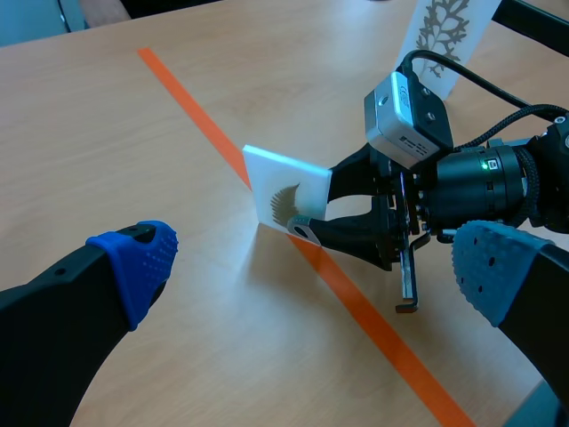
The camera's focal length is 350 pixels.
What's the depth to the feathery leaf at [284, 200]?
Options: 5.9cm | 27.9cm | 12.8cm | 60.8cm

27.9cm

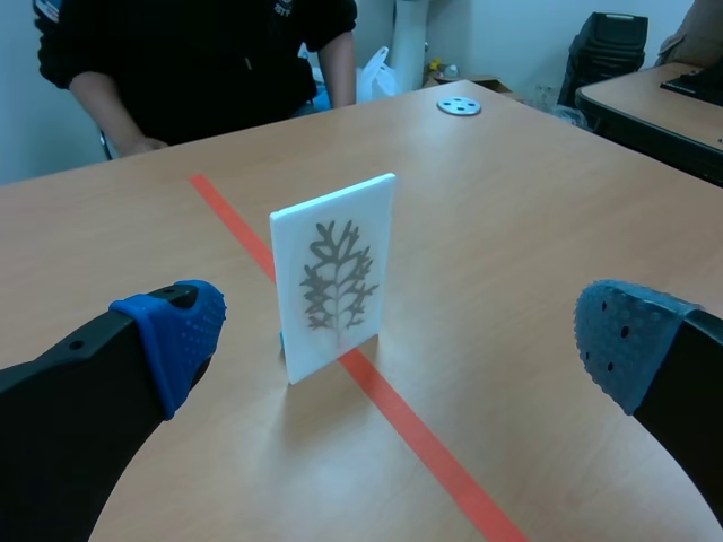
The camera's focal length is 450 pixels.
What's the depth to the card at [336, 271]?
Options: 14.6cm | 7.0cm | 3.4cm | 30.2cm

30.2cm

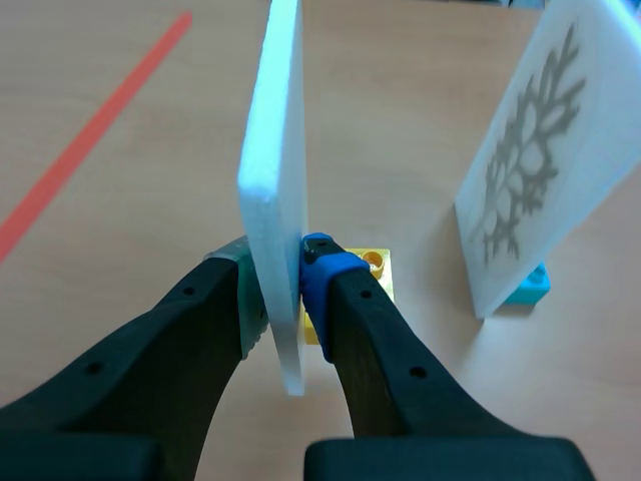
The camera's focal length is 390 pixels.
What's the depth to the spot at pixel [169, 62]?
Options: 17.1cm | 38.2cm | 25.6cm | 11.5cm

38.2cm

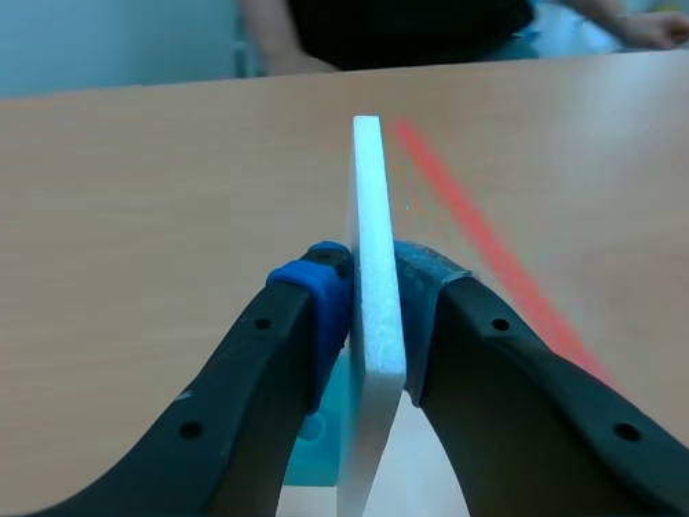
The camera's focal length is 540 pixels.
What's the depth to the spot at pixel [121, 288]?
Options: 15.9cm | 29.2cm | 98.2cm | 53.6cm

29.2cm

